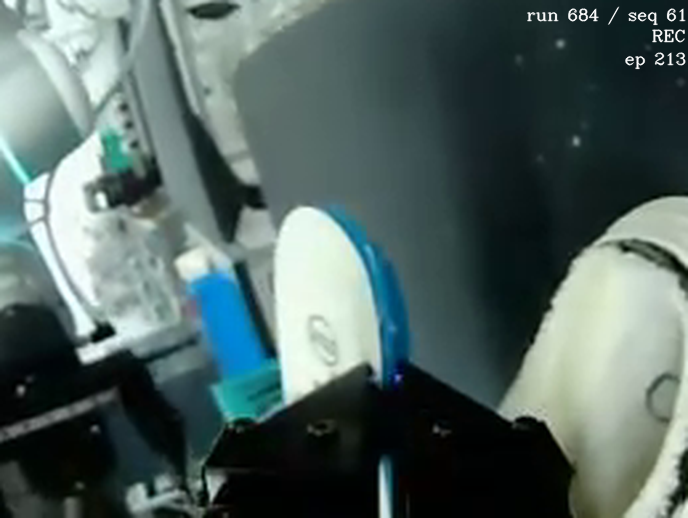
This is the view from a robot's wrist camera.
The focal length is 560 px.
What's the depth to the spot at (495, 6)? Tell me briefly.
Maybe 9.1 in.
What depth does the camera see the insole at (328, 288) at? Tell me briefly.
Approximately 5.2 in.
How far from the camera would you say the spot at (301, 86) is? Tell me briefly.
Roughly 19.2 in.
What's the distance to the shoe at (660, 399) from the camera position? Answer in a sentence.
The depth is 8.5 in.
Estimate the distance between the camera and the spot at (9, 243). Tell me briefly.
Around 15.3 in.
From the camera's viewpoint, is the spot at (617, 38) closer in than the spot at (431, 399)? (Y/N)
N
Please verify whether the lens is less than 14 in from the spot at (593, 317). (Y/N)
Y
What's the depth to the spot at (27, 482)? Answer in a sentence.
I'd estimate 11.0 in.
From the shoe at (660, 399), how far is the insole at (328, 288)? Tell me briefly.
approx 6.8 in
